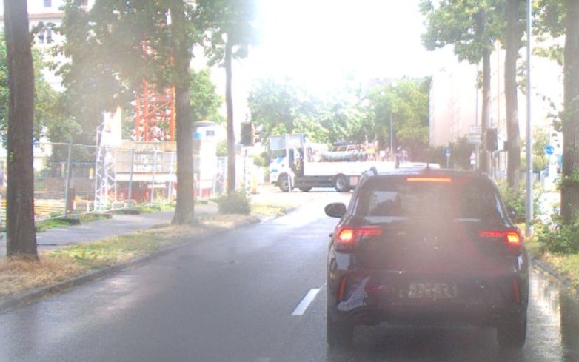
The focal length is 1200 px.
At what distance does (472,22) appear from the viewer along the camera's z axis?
42810mm

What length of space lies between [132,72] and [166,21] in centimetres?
141

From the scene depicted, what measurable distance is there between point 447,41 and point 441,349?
36794 mm

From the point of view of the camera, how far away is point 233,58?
3808cm

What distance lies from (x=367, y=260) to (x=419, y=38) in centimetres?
3787

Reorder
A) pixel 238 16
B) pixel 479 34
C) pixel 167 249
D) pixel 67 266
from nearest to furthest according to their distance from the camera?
pixel 67 266 → pixel 167 249 → pixel 238 16 → pixel 479 34

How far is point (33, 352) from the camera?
10.8m

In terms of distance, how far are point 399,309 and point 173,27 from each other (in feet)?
64.0

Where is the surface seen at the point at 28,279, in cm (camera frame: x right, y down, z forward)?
(-341, 124, 1628)

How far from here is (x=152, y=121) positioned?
66590mm

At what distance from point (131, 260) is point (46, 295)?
5.40 metres

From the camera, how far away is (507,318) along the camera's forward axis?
9676 millimetres

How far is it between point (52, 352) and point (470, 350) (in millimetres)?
3664

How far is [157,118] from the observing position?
217 ft

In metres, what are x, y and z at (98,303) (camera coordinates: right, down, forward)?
(-2.33, 1.44, 15.19)

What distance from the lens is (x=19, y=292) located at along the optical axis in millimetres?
15226

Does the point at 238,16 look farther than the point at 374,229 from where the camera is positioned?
Yes

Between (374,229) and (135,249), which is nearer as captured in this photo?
(374,229)

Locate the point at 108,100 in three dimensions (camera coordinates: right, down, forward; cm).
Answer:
(-412, -177, 2818)

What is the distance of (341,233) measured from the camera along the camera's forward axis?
9.86 m

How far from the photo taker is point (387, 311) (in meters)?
9.80

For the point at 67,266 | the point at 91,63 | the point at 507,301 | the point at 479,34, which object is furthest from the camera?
the point at 479,34
